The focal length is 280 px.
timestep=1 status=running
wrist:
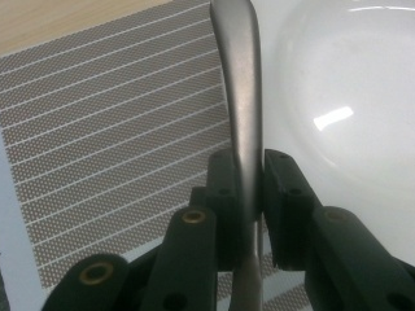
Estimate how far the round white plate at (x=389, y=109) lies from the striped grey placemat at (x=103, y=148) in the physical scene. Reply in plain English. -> Roughly 184 millimeters in a straight line.
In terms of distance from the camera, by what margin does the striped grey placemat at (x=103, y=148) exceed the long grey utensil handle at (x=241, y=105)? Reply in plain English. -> Something like 84 millimeters.
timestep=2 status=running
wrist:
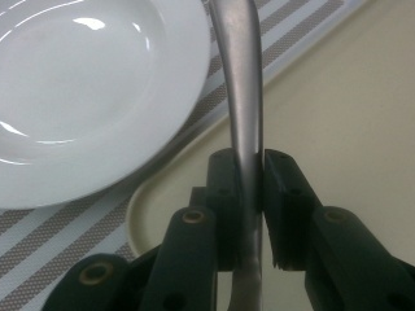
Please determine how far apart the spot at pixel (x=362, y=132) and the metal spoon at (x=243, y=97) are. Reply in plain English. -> About 150 millimeters apart.
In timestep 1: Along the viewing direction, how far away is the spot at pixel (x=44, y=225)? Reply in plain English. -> I'd say 167 millimeters.
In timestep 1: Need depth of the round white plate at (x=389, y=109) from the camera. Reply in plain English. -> 176 millimeters, roughly.
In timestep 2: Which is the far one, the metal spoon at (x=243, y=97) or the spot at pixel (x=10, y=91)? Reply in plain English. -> The spot at pixel (x=10, y=91) is the farther one.
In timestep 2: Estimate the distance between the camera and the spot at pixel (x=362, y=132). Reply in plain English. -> The spot at pixel (x=362, y=132) sits about 201 millimeters away.
